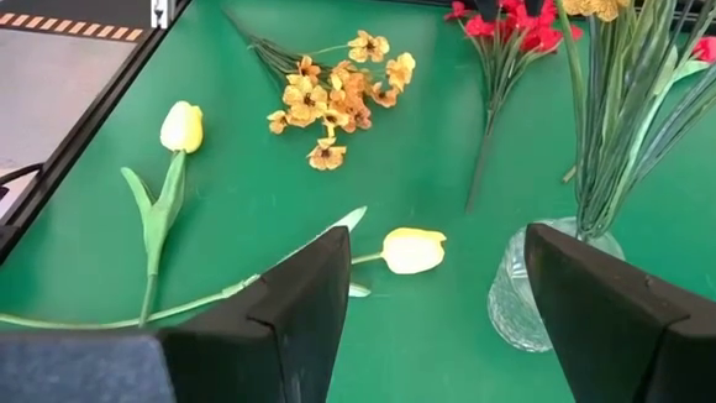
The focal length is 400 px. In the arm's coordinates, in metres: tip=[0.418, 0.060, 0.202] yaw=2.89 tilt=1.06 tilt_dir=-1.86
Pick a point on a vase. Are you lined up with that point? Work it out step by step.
Vase: at (516, 333)
Where the gripper would land if lowered straight down: (394, 398)
Offset right in the image ≈ 0.083 m
Offset up in the image ≈ 0.038 m
Image right, in the arm's axes = (cos(yaw), sin(yaw)) = (cos(2.89), sin(2.89)) = (-0.969, 0.249)
Image up, in the arm's axes = (-sin(yaw), cos(yaw)) = (-0.249, -0.969)
Move = offset right × image right + offset up × image up = 0.083 × (-0.969, 0.249) + 0.038 × (-0.249, -0.969) = (-0.090, -0.016) m
New position = tip + move = (0.418, 0.060) + (-0.090, -0.016) = (0.328, 0.044) m
Distance to move = √((-0.090)² + (-0.016)²) = 0.091 m
Lined up (within 0.02 m)? 0.091 ≥ 0.02, so no
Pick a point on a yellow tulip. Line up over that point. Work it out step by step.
Yellow tulip: at (179, 136)
Where the gripper would land if lowered straight down: (394, 398)
Offset right in the image ≈ -0.190 m
Offset up in the image ≈ 0.196 m
Image right, in the arm's axes = (cos(yaw), sin(yaw)) = (cos(2.89), sin(2.89)) = (-0.969, 0.249)
Image up, in the arm's axes = (-sin(yaw), cos(yaw)) = (-0.249, -0.969)
Move = offset right × image right + offset up × image up = -0.190 × (-0.969, 0.249) + 0.196 × (-0.249, -0.969) = (0.135, -0.237) m
New position = tip + move = (0.418, 0.060) + (0.135, -0.237) = (0.553, -0.177) m
Distance to move = √(0.135² + (-0.237)²) = 0.273 m
Already lined up (within 0.02 m)? 0.273 ≥ 0.02, so no
